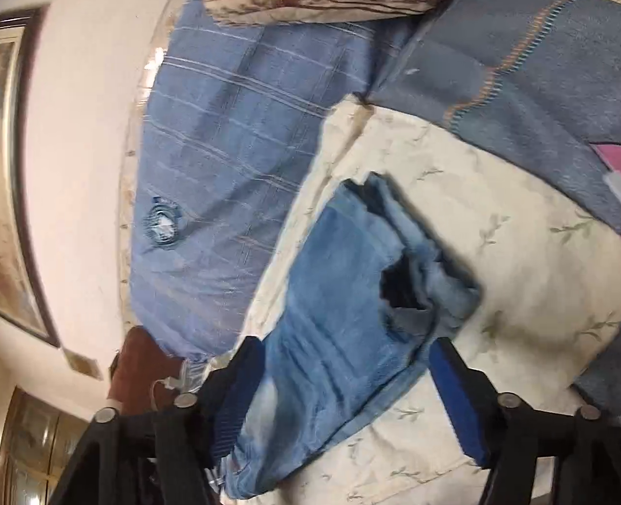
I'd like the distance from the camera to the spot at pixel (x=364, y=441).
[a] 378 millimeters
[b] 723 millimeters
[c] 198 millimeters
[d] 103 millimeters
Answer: c
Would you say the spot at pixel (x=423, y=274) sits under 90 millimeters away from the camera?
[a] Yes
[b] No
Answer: b
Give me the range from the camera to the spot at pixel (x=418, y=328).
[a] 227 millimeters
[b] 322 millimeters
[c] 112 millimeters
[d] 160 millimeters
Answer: d
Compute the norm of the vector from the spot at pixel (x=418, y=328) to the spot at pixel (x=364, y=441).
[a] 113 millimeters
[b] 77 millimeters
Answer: a
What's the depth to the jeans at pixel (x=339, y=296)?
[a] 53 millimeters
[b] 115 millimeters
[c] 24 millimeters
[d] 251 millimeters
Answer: d
